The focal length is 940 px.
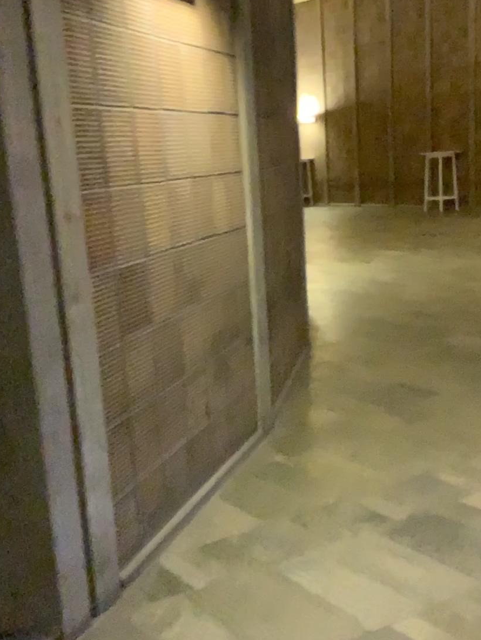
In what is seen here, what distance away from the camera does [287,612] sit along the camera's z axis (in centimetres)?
290

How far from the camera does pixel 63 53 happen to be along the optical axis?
9.31ft

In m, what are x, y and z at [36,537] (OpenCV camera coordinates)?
(-0.58, 0.62, 2.70)

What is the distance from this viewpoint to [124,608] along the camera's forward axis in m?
3.00

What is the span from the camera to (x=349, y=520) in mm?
3612

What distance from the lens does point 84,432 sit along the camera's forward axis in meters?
2.97

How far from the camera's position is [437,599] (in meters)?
2.91

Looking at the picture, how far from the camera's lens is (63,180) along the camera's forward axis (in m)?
2.79

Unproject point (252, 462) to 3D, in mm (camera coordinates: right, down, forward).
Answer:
(54, 663, 4357)

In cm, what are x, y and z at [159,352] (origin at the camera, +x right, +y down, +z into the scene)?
(-30, 12, 350)

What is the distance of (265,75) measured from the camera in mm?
4919

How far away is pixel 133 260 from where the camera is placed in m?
3.27

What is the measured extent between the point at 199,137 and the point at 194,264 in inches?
21.2
